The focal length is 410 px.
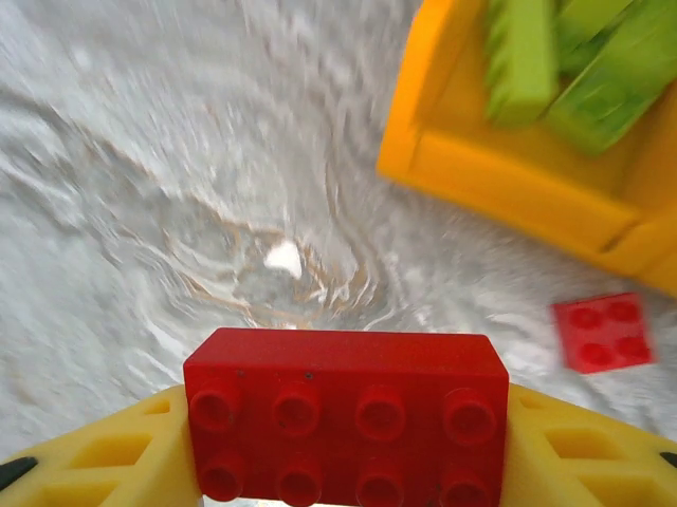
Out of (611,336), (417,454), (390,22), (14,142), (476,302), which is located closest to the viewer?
(417,454)

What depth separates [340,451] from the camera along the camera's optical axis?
77 mm

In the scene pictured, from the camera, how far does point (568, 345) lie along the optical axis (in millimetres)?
189

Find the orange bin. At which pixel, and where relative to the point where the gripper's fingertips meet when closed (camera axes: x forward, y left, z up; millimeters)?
(497, 182), offset (77, -64, 65)

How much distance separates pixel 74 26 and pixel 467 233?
26.7 cm

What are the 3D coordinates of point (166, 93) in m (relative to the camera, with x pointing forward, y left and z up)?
(0.241, 0.102, 0.094)

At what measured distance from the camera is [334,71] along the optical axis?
0.754ft

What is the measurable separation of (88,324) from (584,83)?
283mm

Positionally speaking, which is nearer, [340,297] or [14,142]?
[340,297]

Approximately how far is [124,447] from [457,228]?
7.05 inches

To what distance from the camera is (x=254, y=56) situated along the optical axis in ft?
0.776

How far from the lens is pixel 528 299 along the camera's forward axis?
8.06 inches

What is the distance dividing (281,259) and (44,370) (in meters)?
0.150

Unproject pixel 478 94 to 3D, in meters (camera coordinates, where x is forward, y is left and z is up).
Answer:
(0.214, -0.072, 0.083)

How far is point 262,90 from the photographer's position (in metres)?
0.234

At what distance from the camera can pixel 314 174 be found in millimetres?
225

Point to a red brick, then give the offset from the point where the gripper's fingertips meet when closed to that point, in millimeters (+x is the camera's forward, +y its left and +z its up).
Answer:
(346, 428), offset (-17, 0, 3)

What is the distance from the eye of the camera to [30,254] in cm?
24.0

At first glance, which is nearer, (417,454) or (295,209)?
(417,454)
